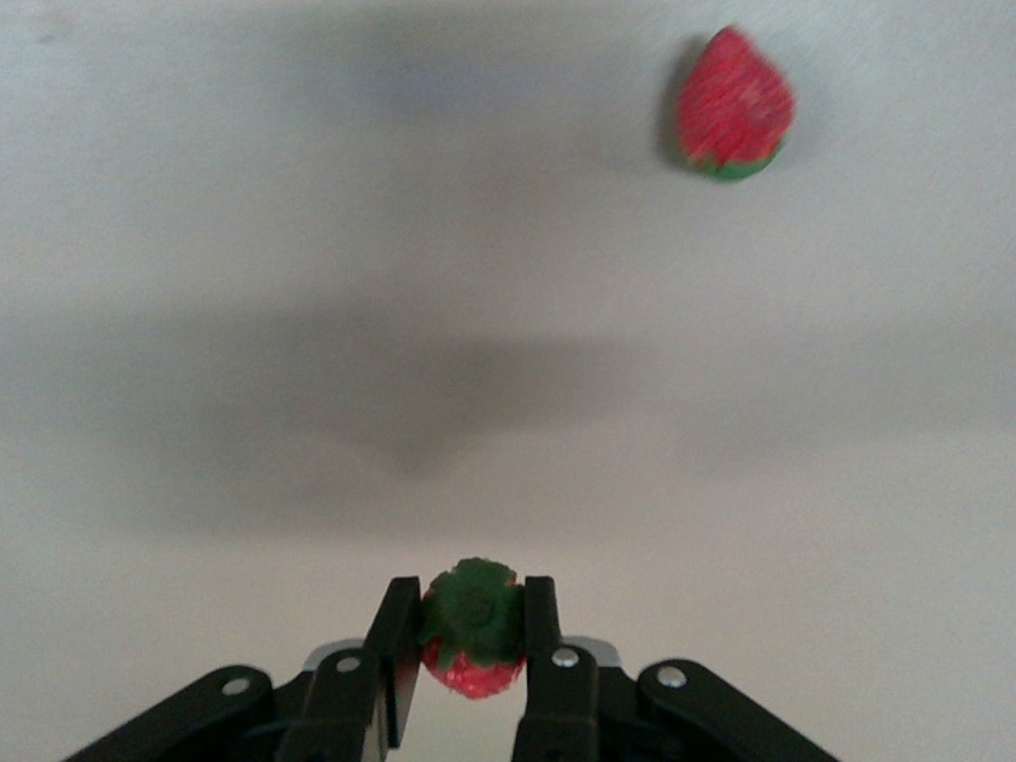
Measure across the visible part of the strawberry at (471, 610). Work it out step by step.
Actual span ~ 3.3 cm
Endpoints: (471, 559), (471, 699)
Apparent span = 699 - 559 = 140 px
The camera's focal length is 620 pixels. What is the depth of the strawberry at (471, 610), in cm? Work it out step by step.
Distance = focal length * actual span / apparent span = 620 * 3.3 / 140 = 14.6 cm
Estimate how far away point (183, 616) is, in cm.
33.9
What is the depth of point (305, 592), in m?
0.320
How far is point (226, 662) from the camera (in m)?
0.356
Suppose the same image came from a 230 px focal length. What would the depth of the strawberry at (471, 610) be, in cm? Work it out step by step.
Distance = focal length * actual span / apparent span = 230 * 3.3 / 140 = 5.4 cm
